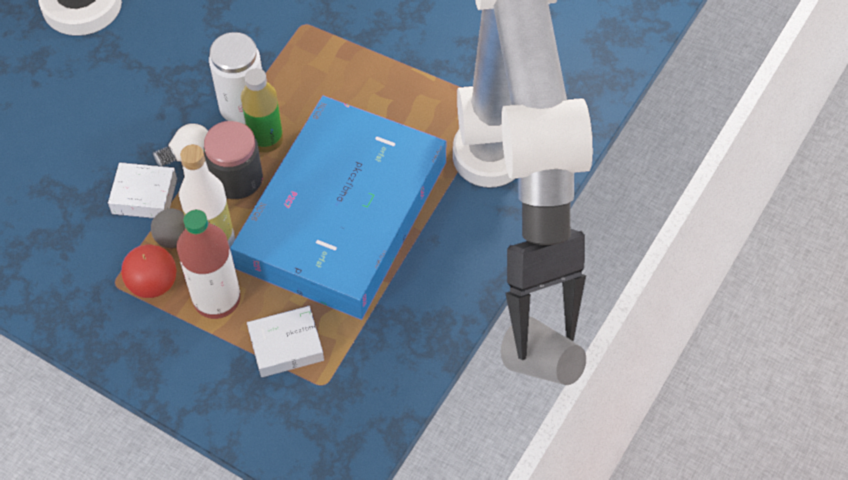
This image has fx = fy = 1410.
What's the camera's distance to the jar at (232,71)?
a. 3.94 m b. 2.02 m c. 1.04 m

b. 2.02 m

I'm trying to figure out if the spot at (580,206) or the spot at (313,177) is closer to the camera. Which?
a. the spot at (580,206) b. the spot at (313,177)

b. the spot at (313,177)

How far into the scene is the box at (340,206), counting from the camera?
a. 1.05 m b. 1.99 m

b. 1.99 m

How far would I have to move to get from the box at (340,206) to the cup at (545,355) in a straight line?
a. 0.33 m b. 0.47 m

b. 0.47 m

